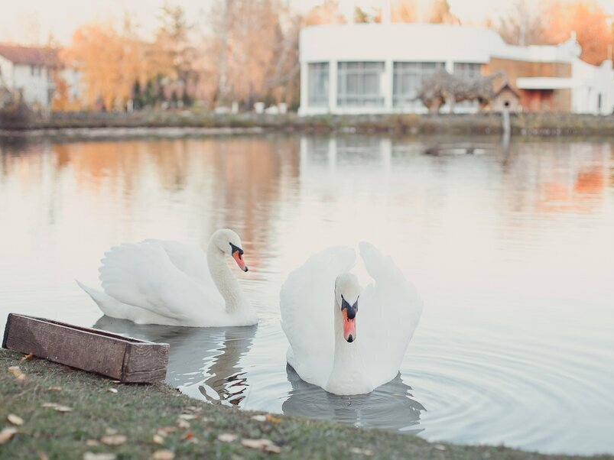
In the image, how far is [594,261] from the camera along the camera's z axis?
45.5 ft

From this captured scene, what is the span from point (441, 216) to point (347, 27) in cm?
5807

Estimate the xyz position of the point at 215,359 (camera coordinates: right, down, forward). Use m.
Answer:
(-0.80, 1.13, 9.02)

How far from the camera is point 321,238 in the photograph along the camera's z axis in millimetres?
15813

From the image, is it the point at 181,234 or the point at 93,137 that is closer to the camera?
the point at 181,234

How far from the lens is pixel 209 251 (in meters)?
10.3

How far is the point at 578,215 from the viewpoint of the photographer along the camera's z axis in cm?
1945

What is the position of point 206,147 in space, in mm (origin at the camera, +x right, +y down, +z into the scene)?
(-4382, -3602, 45117)

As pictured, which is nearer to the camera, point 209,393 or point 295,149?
point 209,393

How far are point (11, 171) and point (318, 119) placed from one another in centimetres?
3683

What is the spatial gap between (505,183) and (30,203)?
11.8m

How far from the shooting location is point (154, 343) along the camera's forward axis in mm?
7123

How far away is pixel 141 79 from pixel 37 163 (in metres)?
44.8

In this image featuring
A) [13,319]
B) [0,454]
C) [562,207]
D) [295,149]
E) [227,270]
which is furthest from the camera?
[295,149]

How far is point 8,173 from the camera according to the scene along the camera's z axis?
29000 millimetres

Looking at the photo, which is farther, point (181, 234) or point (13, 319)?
point (181, 234)

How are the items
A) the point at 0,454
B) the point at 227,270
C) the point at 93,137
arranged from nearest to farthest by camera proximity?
the point at 0,454, the point at 227,270, the point at 93,137

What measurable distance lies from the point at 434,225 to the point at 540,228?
178 cm

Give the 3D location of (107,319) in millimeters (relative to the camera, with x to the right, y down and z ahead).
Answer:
(-2040, 911, 10621)

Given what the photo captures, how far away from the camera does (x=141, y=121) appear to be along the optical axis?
66.5 metres

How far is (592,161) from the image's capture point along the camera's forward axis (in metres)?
34.9

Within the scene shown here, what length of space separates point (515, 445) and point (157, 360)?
8.09 ft

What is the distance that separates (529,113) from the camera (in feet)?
211
